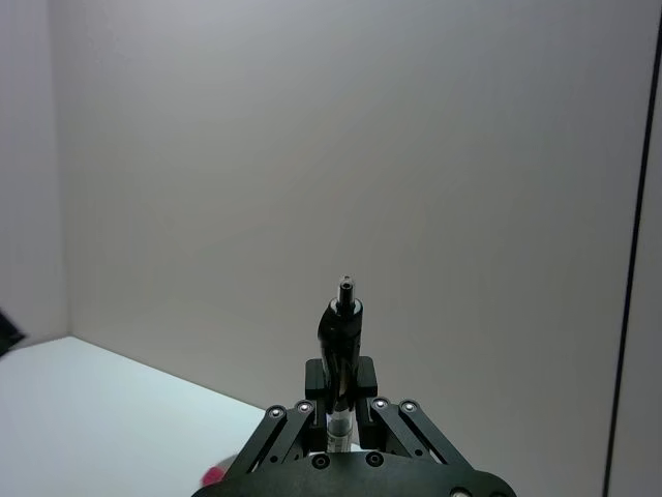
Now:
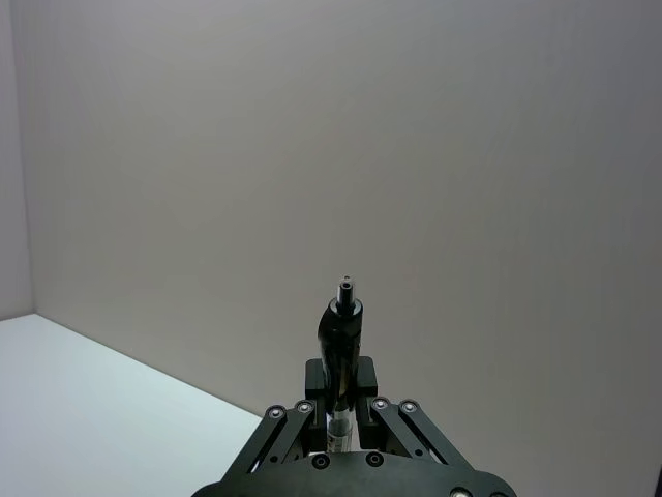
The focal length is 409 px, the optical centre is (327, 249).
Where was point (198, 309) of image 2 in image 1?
[216, 321]
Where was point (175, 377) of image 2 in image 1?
[197, 384]
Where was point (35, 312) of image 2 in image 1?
[71, 334]
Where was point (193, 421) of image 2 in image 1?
[216, 419]
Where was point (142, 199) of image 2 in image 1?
[165, 227]
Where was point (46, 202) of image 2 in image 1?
[79, 234]
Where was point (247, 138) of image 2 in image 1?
[255, 172]
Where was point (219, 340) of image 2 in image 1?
[236, 347]
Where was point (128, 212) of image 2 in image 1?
[154, 240]
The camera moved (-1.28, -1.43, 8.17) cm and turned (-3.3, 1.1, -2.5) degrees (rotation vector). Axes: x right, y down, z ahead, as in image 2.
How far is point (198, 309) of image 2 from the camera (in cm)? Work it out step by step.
Same point in image 1: (216, 321)
Lens distortion: small
Without the rotation = (216, 321) rotated by (3.3, -1.1, 2.5) degrees = (206, 292)
Shift in y = 292 - 309 = -17 px
Pixels from centre = 292 - 249 = 43 px
Depth = (focal length * move down - pixels from centre * move ahead) / shift = (409 * (-1.43) - 43 * 8.17) / (-17) = (-584.87 - 351.31) / (-17) = -936.18 / (-17) = 55.1 cm
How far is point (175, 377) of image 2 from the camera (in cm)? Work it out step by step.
Same point in image 1: (197, 384)
Lens distortion: small
Without the rotation = (197, 384) rotated by (3.3, -1.1, 2.5) degrees = (185, 353)
Shift in y = 353 - 377 = -24 px
Pixels from centre = 353 - 249 = 104 px
Depth = (focal length * move down - pixels from centre * move ahead) / shift = (409 * (-1.43) - 104 * 8.17) / (-24) = (-584.87 - 849.68) / (-24) = -1434.55 / (-24) = 59.8 cm
